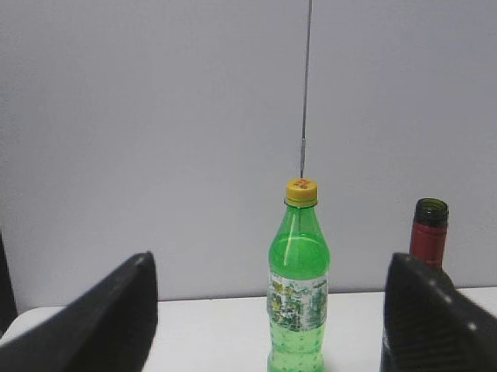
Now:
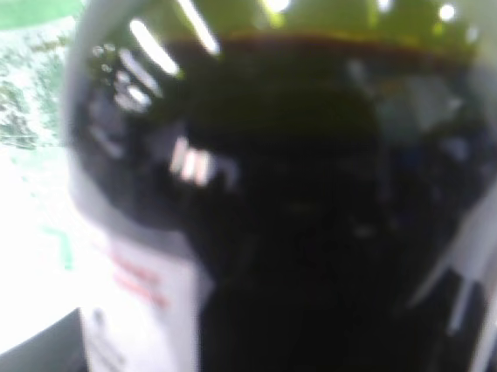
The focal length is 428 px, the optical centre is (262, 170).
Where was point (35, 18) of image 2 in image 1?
[318, 274]
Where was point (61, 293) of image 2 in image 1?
out of view
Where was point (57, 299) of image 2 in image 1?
out of view
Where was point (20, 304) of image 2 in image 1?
out of view
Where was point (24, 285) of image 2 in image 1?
out of view
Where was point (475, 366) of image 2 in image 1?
on the gripper
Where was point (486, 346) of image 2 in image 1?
on the gripper
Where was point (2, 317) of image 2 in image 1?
out of view
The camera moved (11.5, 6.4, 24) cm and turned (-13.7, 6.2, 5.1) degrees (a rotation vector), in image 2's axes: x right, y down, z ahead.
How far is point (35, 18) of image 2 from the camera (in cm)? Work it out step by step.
Match in image 1: (318, 274)
Lens distortion: small
Without the rotation = (318, 274) rotated by (13.7, -6.2, -5.1) degrees = (275, 166)
Shift in x = 275 - 35 = 240 px
Pixels from centre = 275 - 262 = 13 px
Depth = (focal length * move right - pixels from centre * move ahead) / shift = (428 * 11.5 - 13 * 24) / 240 = (4922 - 312) / 240 = 4610 / 240 = 19.2 cm
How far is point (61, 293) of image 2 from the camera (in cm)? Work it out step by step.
Match in image 1: out of view, so can't triangulate
Estimated depth ~ 25.6 cm
